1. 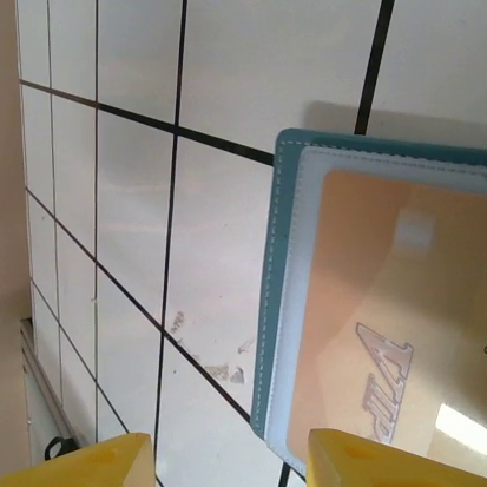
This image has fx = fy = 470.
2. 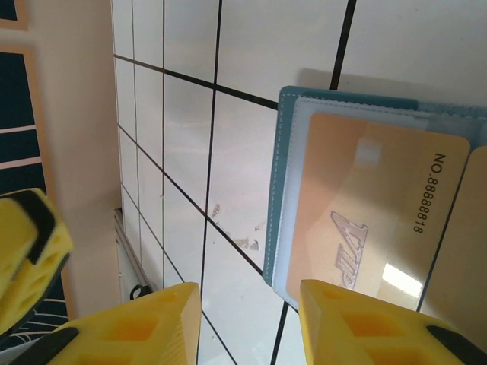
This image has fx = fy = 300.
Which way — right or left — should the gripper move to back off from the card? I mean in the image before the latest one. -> Left.
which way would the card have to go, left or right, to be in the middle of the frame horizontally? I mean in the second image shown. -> Left.
